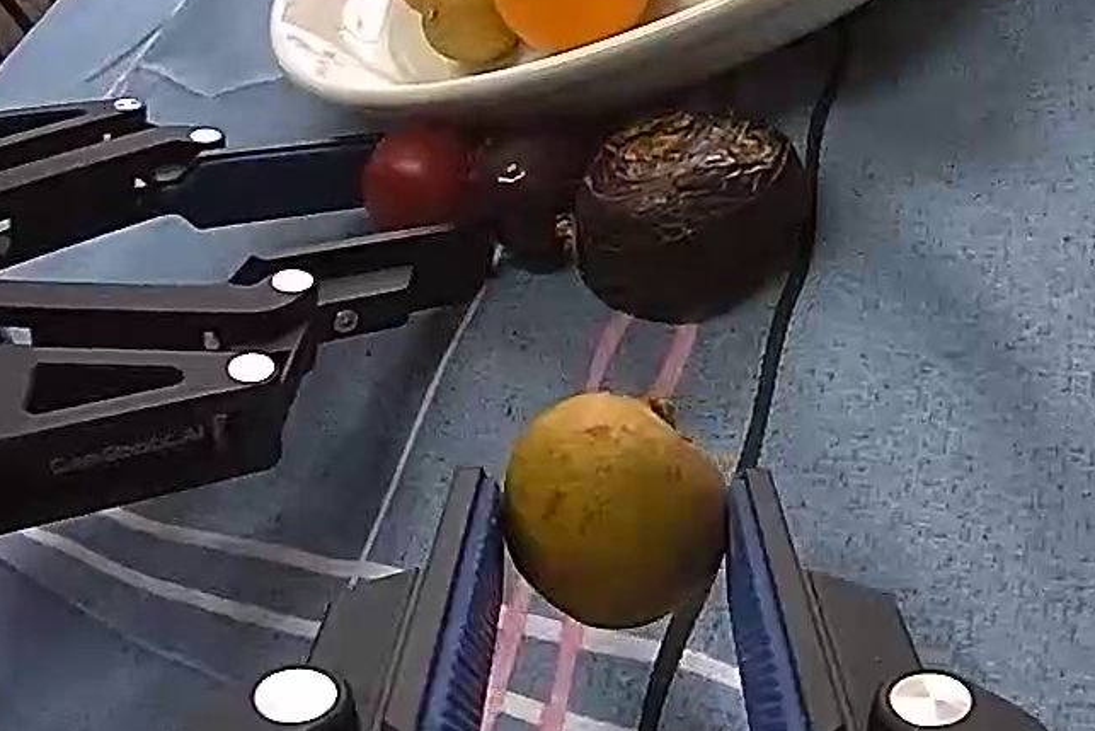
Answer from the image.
Side to side, the width of the big yellow fruit @ 613,508 is about 1 inch.
